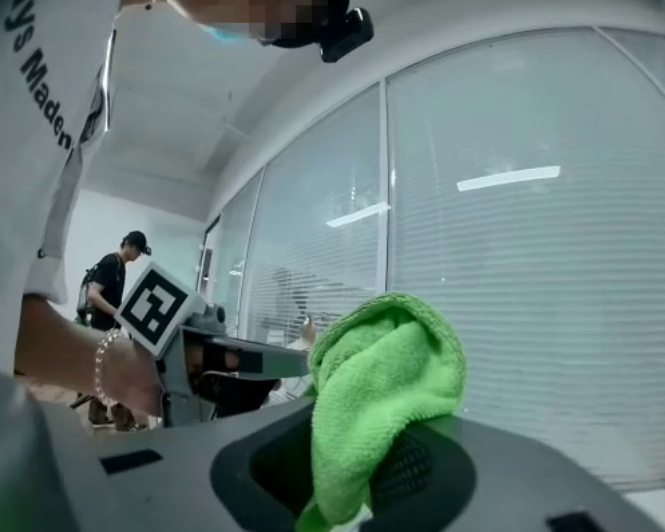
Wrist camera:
A straight line from the cloth at (375, 389) to the spot at (197, 141) would be 352.0 centimetres long.
Measured point to point, the spot at (287, 113) and the spot at (368, 371) are 252.9 centimetres apart.
The range from the camera to the cloth at (375, 389) is 6.9 centimetres.
The depth of the spot at (442, 233) is 52.9 centimetres.
The spot at (197, 197) has a depth from the camera of 288.7 centimetres.
The scene depth at the spot at (328, 136) is 117.8 centimetres.
The distance from the spot at (328, 136) to the spot at (328, 475) is 143.3 centimetres.
In this image, the depth of the spot at (197, 141) is roughly 240.2 centimetres.
